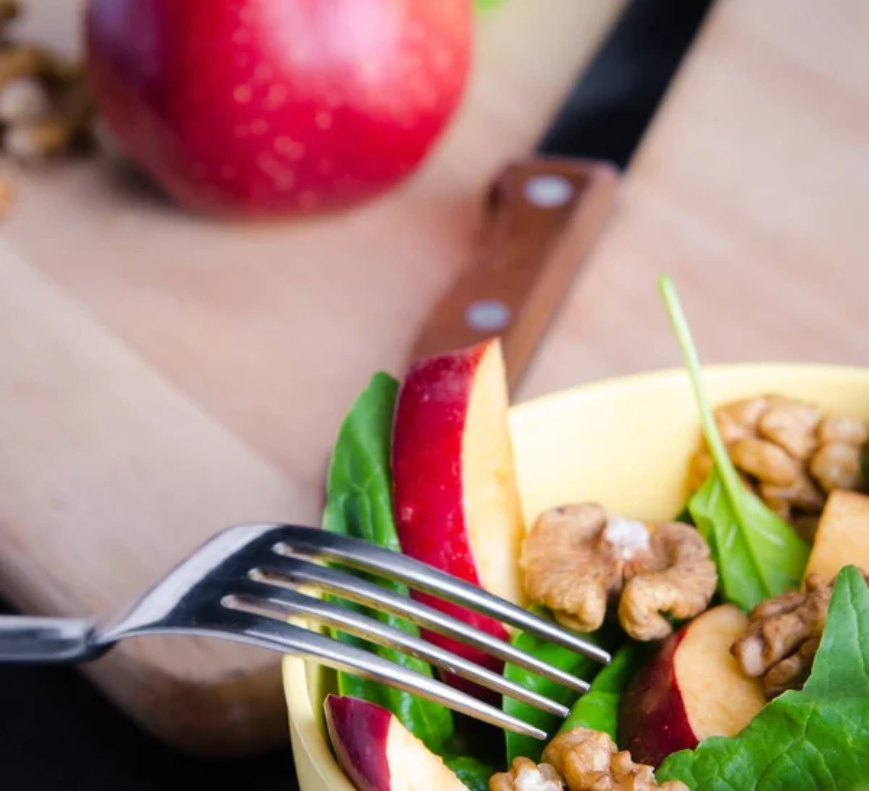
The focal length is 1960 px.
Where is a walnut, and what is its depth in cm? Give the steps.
Location: (616, 570)
Edges: (520, 555), (714, 586)
Span in pixels = sqrt((714 - 520)^2 + (586 - 555)^2) = 196 px
Physical span ≈ 3.1 cm
Depth = focal length * physical span / span in pixels = 1960 * 3.1 / 196 = 31.0 cm
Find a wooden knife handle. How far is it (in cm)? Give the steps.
Location: (523, 257)
Edges: (416, 358), (587, 161)
Span in pixels = sqrt((587 - 416)^2 + (358 - 161)^2) = 261 px
Physical span ≈ 5.9 cm
Depth = focal length * physical span / span in pixels = 1960 * 5.9 / 261 = 44.3 cm
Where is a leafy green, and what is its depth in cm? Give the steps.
Location: (378, 528)
Edges: (375, 374), (430, 748)
Span in pixels = sqrt((430 - 375)^2 + (748 - 374)^2) = 378 px
Physical span ≈ 6.1 cm
Depth = focal length * physical span / span in pixels = 1960 * 6.1 / 378 = 31.6 cm
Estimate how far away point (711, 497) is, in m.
0.324
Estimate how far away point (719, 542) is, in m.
0.320
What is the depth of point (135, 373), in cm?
44.5
